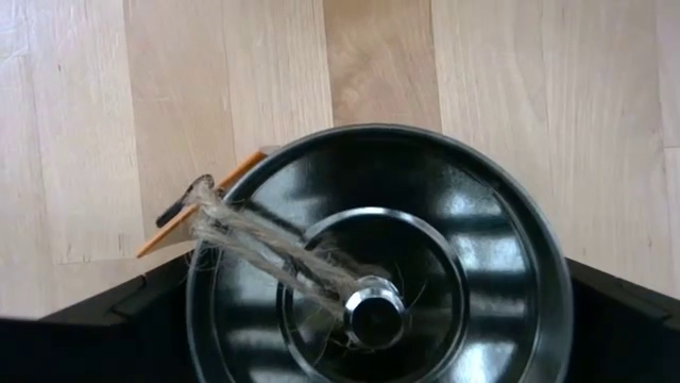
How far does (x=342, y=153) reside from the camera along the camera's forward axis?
0.078 m

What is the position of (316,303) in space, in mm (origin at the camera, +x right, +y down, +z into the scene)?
(-5, 24, 74)

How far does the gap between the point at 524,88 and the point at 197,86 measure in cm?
14.5

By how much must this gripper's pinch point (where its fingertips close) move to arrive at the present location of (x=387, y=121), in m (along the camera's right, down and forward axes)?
(0.011, -0.049, 0.043)

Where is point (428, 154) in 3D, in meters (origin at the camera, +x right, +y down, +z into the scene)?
(0.020, -0.008, 0.077)

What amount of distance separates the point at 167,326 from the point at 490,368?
6.9 centimetres

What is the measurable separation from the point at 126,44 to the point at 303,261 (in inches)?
5.83

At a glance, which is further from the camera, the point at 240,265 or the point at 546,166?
the point at 546,166

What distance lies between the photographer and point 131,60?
6.20 inches

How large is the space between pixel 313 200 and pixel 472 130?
0.101 meters

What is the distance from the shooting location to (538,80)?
0.148 meters

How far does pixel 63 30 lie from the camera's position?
6.24 inches

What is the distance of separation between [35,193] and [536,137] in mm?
230

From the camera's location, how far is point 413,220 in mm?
78

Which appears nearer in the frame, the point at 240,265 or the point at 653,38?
the point at 240,265

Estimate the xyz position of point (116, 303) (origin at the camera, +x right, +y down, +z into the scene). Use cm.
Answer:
(-4.0, 2.1, 6.2)

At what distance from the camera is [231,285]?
7.6cm

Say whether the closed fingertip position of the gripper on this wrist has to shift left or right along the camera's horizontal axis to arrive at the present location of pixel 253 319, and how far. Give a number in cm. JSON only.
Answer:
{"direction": "left", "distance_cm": 3.0}

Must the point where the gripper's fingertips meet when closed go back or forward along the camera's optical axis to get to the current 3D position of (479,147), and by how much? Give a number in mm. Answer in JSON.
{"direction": "forward", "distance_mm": 41}

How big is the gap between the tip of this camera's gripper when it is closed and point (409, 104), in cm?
7.3

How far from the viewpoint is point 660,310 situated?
0.203 feet

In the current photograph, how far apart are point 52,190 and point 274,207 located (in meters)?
0.146

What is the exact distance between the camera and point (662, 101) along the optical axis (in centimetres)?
14.6

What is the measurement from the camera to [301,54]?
0.153 metres

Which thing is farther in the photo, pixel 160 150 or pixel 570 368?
pixel 160 150
